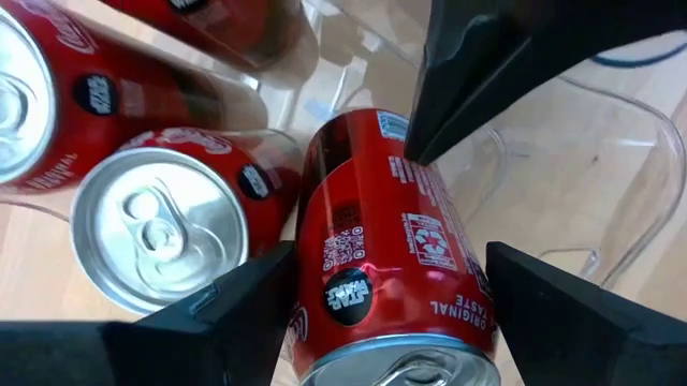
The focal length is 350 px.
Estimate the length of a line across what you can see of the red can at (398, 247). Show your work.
Real size ≈ 4.9 cm
Opposite edges: (296, 247), (470, 247)
Size in pixels = 470 - 296 = 174 px
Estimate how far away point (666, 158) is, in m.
0.219
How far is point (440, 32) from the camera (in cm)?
10.1
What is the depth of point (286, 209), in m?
0.119
